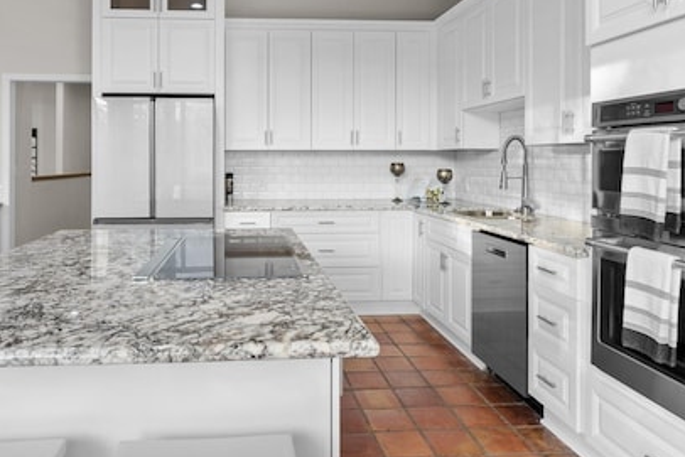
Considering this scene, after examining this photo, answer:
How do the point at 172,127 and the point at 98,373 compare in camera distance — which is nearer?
the point at 98,373

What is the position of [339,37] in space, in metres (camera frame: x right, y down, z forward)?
(-0.03, -1.55, 4.34)

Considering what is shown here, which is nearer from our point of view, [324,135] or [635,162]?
[635,162]

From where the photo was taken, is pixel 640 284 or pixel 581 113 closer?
pixel 640 284

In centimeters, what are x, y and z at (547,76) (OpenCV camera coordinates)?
(106, -80, 297)

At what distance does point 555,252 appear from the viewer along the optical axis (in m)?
2.54

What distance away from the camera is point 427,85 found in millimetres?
4532

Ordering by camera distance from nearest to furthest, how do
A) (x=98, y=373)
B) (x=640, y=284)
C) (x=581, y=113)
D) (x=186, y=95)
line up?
1. (x=98, y=373)
2. (x=640, y=284)
3. (x=581, y=113)
4. (x=186, y=95)

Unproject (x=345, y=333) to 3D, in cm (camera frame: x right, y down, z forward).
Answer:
(0, 20, 110)

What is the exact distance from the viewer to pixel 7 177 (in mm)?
4219

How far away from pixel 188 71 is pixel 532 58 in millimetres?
2286

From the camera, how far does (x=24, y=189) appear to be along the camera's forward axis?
486 centimetres

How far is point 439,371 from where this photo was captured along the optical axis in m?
3.35

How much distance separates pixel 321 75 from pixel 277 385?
349 cm

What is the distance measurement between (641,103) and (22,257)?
2171mm

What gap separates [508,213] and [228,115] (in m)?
2.19

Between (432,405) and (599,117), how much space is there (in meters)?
1.57

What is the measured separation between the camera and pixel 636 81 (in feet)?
6.66

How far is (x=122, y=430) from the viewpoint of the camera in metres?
1.18

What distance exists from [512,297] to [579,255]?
1.88 ft

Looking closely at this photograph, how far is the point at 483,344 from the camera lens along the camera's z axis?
10.7 feet

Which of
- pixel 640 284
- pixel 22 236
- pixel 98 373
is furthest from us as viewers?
pixel 22 236

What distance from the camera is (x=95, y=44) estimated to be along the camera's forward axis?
365 cm
